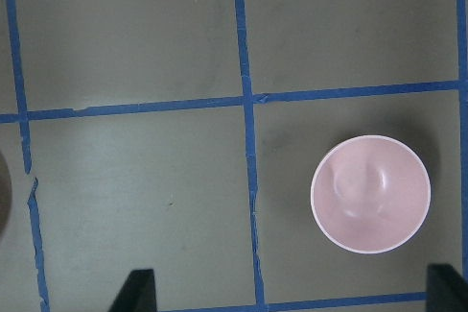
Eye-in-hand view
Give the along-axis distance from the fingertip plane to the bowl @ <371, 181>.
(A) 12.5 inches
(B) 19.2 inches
(A) 12.5 inches
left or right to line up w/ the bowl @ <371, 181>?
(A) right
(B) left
(A) right
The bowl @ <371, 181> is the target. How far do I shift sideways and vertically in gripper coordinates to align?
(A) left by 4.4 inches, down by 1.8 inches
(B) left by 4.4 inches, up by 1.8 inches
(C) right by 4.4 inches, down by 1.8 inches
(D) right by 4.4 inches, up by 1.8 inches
(C) right by 4.4 inches, down by 1.8 inches
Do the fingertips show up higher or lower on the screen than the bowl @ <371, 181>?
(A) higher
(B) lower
(B) lower
